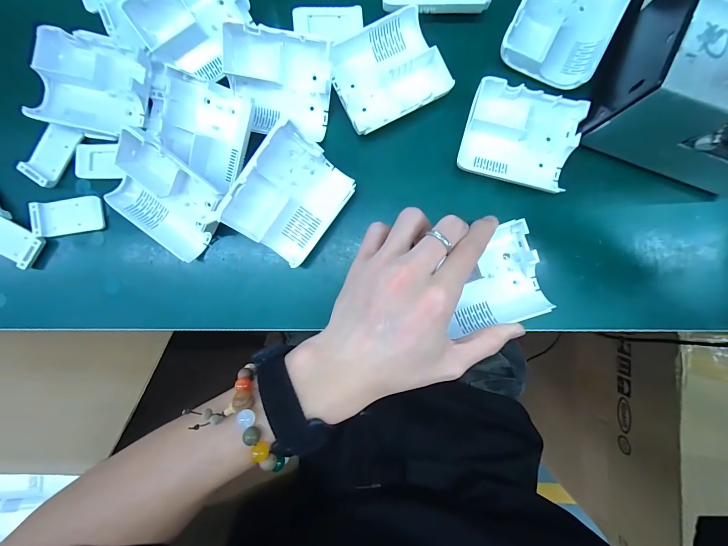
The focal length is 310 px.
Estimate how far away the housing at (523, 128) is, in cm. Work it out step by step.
Opposite edges: (468, 117), (578, 146)
True size ≈ 8.6 cm
Apparent size = √((578 − 468)² + (146 − 117)²) = 114 px
Distance from the camera = focal length × true size / apparent size = 310 × 8.6 / 114 = 23.4 cm
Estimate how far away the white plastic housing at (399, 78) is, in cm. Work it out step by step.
Opposite edges: (339, 97), (437, 46)
True size ≈ 8.3 cm
Apparent size = √((437 − 339)² + (97 − 46)²) = 110 px
Distance from the camera = focal length × true size / apparent size = 310 × 8.3 / 110 = 23.4 cm
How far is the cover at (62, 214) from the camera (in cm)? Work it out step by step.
Opposite edges: (30, 221), (103, 212)
True size ≈ 6.1 cm
Apparent size = √((103 − 30)² + (221 − 212)²) = 74 px
Distance from the camera = focal length × true size / apparent size = 310 × 6.1 / 74 = 25.6 cm
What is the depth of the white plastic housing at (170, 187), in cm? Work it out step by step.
Opposite edges: (118, 147), (218, 225)
True size ≈ 9.5 cm
Apparent size = √((218 − 118)² + (225 − 147)²) = 127 px
Distance from the camera = focal length × true size / apparent size = 310 × 9.5 / 127 = 23.2 cm
